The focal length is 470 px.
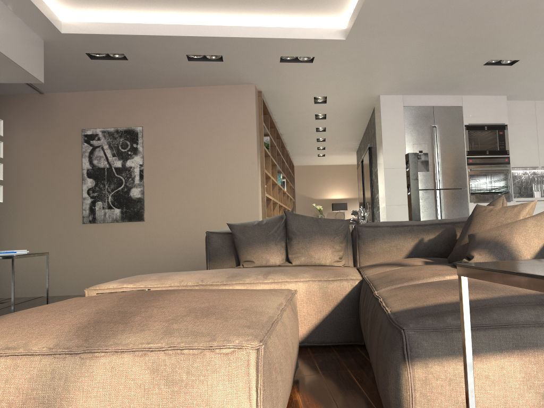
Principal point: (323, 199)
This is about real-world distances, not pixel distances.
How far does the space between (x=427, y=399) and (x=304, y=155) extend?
1028 cm

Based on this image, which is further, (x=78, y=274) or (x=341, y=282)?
(x=78, y=274)

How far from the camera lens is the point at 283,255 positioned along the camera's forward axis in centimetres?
311

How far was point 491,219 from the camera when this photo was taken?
240 cm

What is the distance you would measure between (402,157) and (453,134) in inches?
32.7

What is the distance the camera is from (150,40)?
4398mm

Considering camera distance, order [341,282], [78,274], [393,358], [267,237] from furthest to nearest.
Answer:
[78,274], [267,237], [341,282], [393,358]

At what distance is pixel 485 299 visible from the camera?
1359mm

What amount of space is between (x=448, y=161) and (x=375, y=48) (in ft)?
7.81

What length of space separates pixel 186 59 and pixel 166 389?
4391 millimetres

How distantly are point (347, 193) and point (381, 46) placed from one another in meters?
8.50

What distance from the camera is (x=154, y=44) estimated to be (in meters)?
4.49

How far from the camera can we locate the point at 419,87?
622 cm

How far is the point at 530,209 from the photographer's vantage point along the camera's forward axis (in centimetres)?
227

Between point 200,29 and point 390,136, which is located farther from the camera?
point 390,136

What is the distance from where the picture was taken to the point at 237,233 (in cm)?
317

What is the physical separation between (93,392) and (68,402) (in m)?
0.06

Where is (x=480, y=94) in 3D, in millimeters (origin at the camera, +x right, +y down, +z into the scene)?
(2245, -1500, 6673)

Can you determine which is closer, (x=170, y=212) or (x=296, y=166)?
(x=170, y=212)

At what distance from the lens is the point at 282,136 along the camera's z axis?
9.04m

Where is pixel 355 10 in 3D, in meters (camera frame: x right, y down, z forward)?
(0.29, -1.66, 4.12)

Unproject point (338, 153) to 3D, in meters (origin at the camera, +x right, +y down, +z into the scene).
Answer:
(0.37, -1.11, 11.24)

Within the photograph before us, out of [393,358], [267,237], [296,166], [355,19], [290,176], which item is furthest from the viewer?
[296,166]
